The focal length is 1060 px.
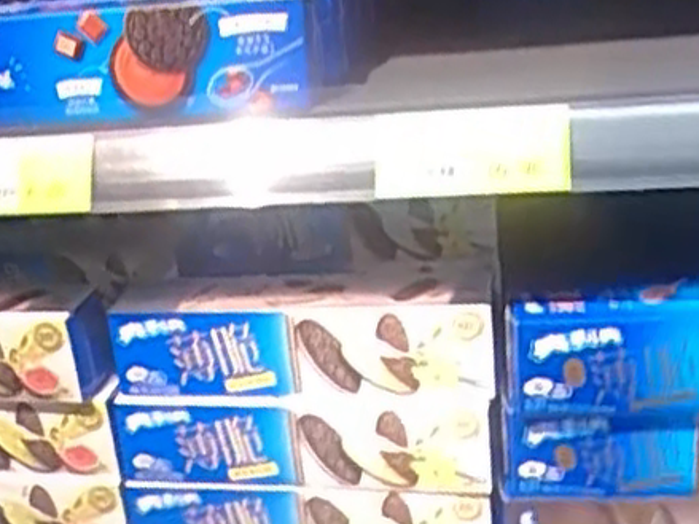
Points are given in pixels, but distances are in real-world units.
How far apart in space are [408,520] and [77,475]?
0.199 meters

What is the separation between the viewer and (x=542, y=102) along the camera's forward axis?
50.2 centimetres

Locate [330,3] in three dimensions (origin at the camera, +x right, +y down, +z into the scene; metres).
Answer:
(-0.010, -0.134, 0.548)

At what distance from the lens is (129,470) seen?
620 millimetres

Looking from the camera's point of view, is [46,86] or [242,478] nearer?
[46,86]

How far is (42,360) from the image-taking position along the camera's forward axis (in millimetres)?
592

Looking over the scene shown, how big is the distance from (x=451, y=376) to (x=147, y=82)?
8.70 inches

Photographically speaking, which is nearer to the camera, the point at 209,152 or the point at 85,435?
the point at 209,152

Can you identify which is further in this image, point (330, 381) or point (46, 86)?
point (330, 381)

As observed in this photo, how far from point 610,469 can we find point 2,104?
0.368 m

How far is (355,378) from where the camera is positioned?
0.580 m

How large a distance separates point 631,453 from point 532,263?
8.08 inches

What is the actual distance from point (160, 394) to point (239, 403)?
0.047 meters

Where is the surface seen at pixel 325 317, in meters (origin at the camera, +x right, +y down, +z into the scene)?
(-0.013, 0.030, 0.578)

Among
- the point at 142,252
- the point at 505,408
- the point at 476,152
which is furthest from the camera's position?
the point at 142,252

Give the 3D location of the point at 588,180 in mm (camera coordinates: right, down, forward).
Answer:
(107, -36, 481)

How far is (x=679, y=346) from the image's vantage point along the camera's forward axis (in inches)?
20.53

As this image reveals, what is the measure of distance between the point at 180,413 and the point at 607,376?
234 millimetres

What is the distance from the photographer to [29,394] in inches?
23.83

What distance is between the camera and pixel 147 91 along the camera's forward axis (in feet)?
1.697

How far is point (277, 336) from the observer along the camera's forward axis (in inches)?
22.63

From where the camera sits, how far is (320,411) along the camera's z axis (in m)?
0.586

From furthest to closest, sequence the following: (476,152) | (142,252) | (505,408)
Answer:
(142,252), (505,408), (476,152)
